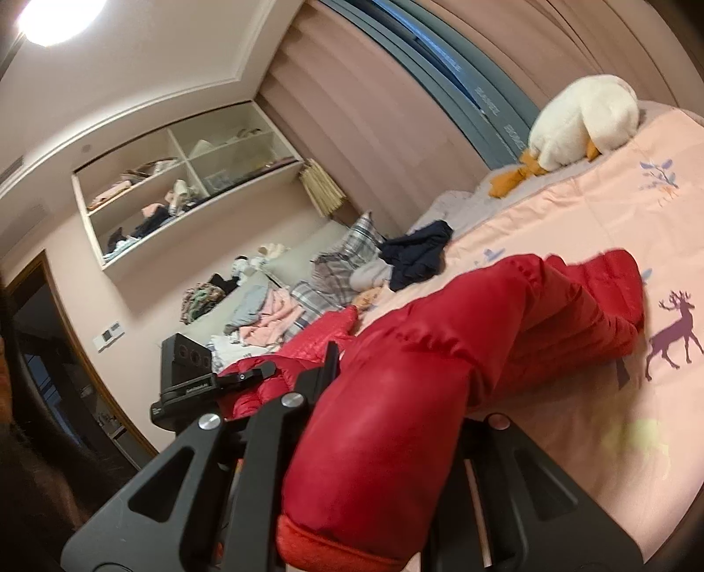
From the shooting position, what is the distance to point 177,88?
122.0 cm

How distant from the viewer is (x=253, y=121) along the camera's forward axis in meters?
1.91

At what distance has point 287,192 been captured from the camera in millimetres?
2043

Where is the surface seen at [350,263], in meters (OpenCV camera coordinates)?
(-0.008, -0.092, 1.474)

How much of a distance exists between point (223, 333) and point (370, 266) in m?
0.78

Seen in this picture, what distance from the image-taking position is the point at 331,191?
1842 mm

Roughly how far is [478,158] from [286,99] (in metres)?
1.51

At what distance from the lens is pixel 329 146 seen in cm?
182.6

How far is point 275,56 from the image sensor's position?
154.6 centimetres

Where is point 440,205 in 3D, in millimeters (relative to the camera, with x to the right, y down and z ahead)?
(517, -441, 1494)

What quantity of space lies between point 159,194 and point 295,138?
1.14 m

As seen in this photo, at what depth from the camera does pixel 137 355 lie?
1.25m

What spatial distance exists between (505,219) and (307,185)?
5.310ft

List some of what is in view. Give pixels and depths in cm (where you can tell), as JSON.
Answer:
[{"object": "jacket", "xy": [549, 317]}, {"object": "couch", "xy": [300, 251], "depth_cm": 176.1}]

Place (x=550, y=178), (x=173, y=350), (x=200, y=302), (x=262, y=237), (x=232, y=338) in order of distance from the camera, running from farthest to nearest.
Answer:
(x=262, y=237) > (x=200, y=302) > (x=232, y=338) > (x=550, y=178) > (x=173, y=350)

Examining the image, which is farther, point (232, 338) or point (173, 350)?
point (232, 338)

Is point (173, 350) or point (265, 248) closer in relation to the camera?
point (173, 350)

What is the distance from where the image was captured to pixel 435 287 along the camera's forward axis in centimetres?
82.6
